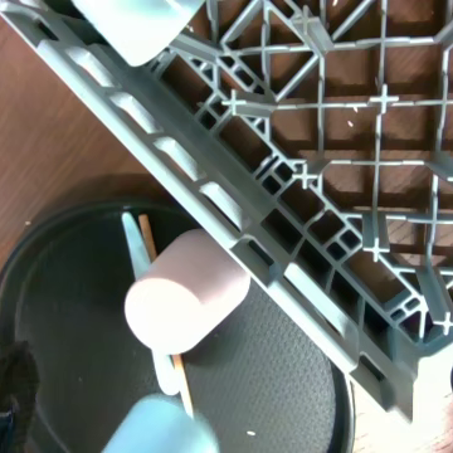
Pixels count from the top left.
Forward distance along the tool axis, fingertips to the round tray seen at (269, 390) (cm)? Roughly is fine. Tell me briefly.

About 19 cm along the axis.

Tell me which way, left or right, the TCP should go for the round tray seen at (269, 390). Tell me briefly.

Right, no doubt.

